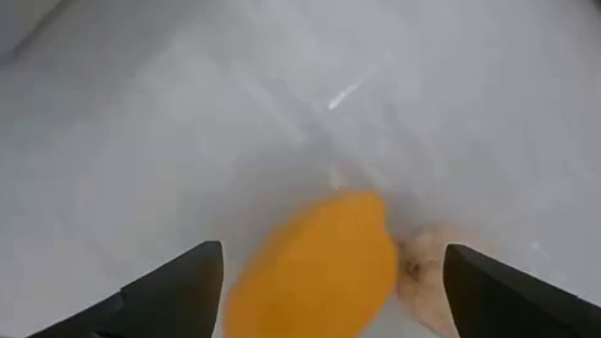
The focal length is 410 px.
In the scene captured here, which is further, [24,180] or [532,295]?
[24,180]

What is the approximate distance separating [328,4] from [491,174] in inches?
4.02

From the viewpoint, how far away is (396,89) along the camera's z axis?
17.9cm

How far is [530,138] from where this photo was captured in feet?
0.591

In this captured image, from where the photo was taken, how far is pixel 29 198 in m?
0.173

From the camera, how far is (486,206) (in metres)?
0.179

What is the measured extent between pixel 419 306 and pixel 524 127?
0.307ft

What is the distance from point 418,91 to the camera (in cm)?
17.9

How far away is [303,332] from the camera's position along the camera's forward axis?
0.415 ft

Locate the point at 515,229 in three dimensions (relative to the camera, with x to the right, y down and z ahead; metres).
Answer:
(0.095, 0.027, 0.179)

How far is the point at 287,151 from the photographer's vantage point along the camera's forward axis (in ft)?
0.581

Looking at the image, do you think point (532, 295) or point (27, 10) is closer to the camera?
point (532, 295)

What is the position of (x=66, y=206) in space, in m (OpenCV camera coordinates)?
(-0.101, 0.016, 0.174)

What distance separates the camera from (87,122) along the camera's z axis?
175 millimetres

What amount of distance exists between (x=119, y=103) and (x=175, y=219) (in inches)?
2.17

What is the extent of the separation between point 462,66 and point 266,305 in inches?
5.14

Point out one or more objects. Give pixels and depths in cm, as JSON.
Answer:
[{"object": "cream garlic bulb", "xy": [430, 289], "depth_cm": 14.7}, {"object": "orange fruit", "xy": [310, 282], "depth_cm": 12.7}]
